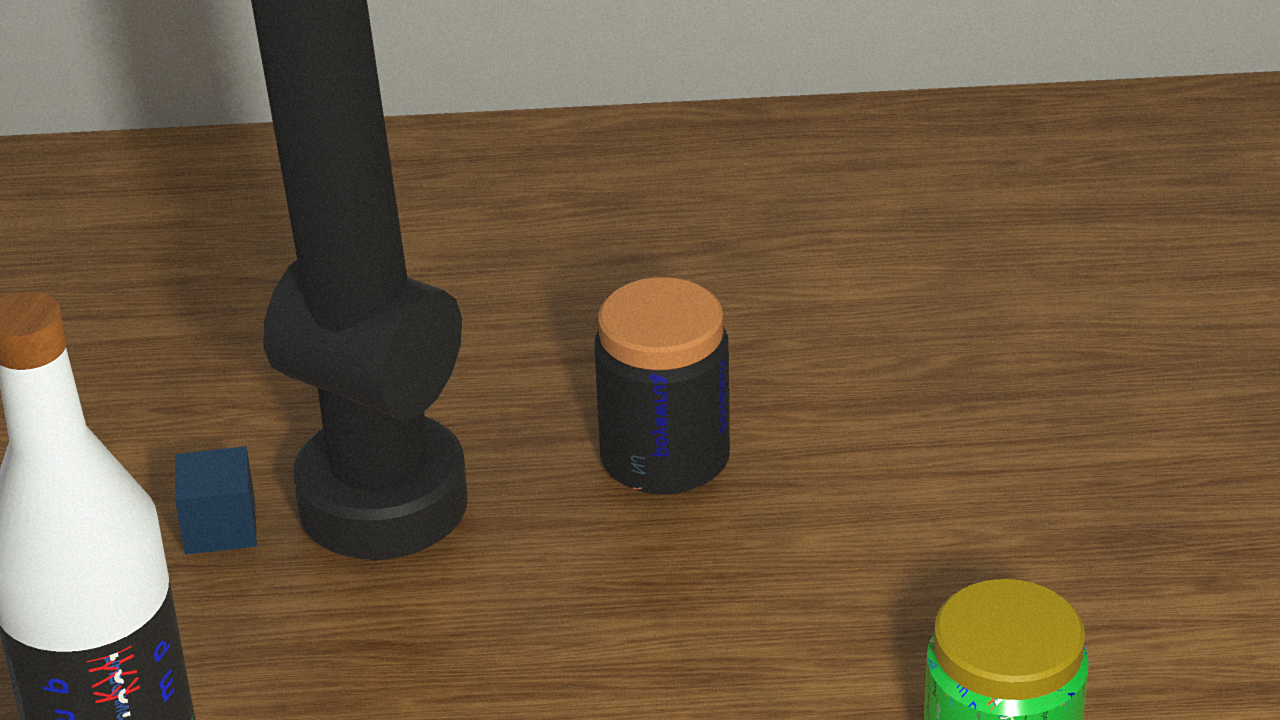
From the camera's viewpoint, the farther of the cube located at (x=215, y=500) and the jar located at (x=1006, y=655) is the cube.
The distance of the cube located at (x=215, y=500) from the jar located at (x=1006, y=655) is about 0.44m.
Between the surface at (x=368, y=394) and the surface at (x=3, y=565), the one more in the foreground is the surface at (x=3, y=565).
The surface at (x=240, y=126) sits 1.75m from the camera.
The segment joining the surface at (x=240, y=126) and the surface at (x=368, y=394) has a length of 0.46m.
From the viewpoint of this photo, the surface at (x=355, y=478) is 1.40m away.
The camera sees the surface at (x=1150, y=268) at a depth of 1.59m.
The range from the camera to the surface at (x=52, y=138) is 1.74m.
